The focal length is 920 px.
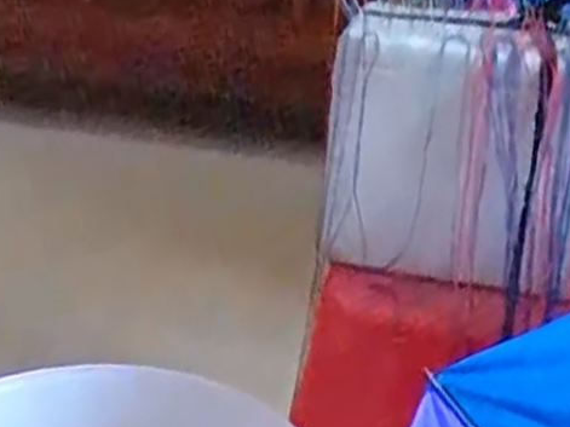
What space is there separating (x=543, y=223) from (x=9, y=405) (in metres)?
0.39

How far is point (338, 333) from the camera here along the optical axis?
0.68 m

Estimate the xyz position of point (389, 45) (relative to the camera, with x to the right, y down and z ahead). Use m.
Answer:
(0.070, -0.113, 0.618)

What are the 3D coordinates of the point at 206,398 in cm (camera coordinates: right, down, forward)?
(-5.9, 14.0, 69.8)

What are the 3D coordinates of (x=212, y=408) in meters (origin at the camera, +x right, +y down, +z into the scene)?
(-0.055, 0.148, 0.702)

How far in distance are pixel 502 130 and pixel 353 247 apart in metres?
0.14

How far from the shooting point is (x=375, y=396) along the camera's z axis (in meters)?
0.66

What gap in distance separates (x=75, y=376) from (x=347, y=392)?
0.636ft

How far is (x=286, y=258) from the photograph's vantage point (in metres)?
1.63

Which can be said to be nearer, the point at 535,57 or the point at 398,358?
the point at 535,57

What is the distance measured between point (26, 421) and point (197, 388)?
125 mm

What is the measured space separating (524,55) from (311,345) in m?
0.26

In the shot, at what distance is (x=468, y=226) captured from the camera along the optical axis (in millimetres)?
642

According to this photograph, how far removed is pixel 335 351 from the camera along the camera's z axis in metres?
0.68

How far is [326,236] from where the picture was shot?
68.0cm

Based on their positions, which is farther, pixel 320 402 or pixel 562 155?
pixel 320 402

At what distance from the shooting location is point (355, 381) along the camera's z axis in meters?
0.67

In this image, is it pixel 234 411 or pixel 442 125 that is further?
pixel 234 411

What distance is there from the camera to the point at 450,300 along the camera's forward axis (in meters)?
0.65

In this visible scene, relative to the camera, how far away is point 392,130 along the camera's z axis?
64.4cm

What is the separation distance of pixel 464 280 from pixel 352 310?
87 mm
